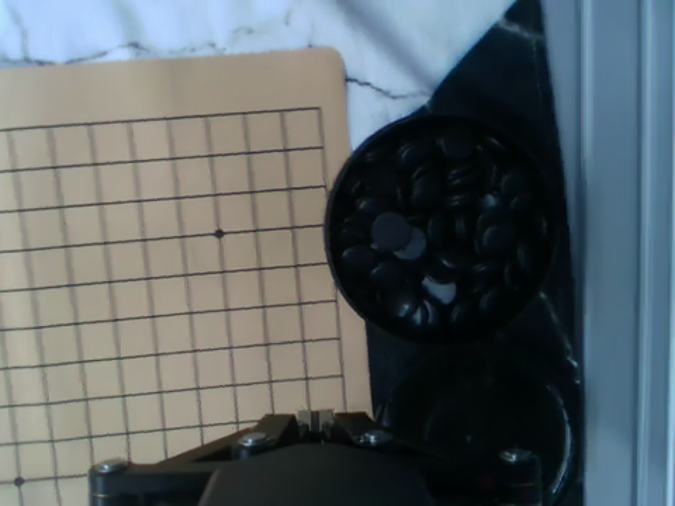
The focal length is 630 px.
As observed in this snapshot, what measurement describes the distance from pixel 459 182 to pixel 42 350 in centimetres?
26.6

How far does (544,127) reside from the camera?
0.385 metres

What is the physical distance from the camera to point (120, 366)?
0.388m

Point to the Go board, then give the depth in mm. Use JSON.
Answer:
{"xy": [99, 253], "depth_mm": 379}

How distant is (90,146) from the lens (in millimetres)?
371

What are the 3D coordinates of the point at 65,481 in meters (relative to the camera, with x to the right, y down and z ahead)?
(-0.168, 0.141, 0.392)

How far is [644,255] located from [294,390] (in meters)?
0.236

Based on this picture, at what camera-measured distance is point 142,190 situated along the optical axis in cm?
37.7

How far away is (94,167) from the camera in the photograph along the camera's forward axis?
373 mm

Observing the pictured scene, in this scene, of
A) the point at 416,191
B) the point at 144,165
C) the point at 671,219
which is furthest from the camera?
the point at 671,219

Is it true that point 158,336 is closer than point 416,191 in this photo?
No

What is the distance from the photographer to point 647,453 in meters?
0.417

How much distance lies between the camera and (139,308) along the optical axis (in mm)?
384

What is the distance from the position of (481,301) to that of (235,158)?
0.166 meters

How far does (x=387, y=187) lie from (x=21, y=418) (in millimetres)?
261

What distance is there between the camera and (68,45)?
14.25 inches

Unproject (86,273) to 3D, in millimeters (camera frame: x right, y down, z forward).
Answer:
(-151, 12, 380)

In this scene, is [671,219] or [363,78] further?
[671,219]
